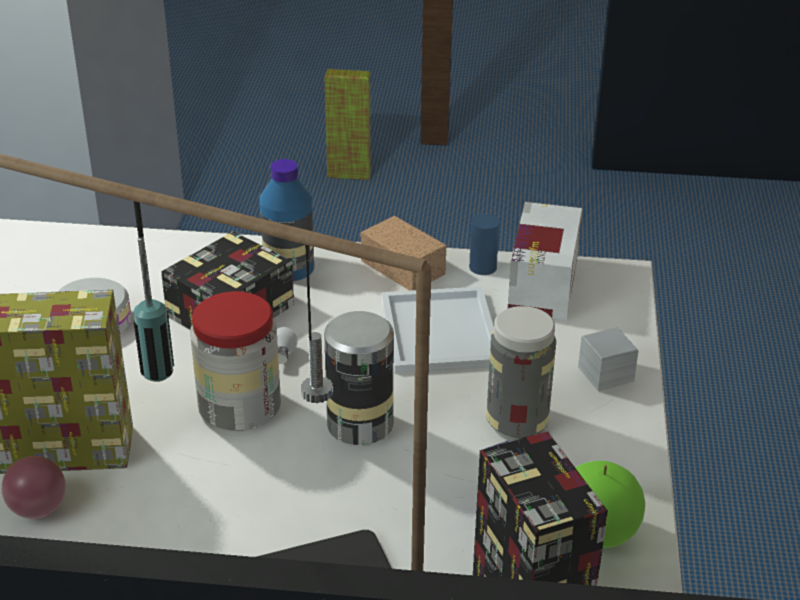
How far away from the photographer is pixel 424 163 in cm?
322.1

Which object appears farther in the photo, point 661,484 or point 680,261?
point 680,261

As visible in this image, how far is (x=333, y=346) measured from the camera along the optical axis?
121.4 centimetres

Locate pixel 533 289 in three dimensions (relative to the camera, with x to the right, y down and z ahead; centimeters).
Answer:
(14.7, -1.2, 143.5)

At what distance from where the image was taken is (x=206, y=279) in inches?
55.19

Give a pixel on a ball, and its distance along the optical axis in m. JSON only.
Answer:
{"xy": [33, 487], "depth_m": 1.159}

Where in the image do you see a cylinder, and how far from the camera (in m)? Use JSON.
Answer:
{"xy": [484, 244], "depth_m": 1.498}

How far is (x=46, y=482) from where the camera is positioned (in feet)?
3.823

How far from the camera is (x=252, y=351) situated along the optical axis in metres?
1.239

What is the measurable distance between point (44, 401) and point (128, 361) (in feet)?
0.644

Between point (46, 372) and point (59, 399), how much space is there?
3.3cm

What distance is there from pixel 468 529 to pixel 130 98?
62.96 inches

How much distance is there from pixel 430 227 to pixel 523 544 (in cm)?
203.3

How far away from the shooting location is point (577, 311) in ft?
4.807

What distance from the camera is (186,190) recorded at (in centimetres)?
310.6

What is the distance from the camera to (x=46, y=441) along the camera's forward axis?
4.009 ft

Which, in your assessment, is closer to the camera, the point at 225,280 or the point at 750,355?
the point at 225,280

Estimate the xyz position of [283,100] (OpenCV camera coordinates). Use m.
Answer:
(-0.313, -0.536, 3.495)

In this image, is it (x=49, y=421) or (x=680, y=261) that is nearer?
(x=49, y=421)
